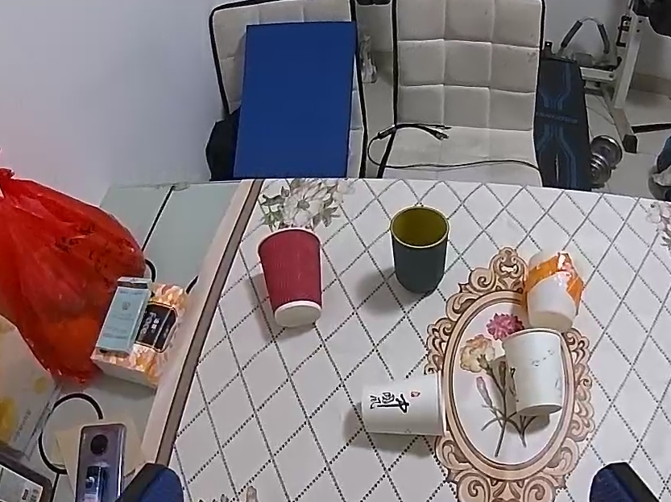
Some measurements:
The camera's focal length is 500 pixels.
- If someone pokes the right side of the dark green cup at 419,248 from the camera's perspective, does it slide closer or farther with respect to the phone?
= closer
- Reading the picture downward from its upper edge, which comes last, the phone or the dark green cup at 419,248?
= the phone
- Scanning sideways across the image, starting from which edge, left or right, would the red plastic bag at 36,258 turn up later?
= right
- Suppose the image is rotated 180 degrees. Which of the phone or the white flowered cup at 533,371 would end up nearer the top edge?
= the phone
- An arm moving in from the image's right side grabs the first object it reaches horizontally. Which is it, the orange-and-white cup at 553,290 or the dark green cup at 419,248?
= the orange-and-white cup
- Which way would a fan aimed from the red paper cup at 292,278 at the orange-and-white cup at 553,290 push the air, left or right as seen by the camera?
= right
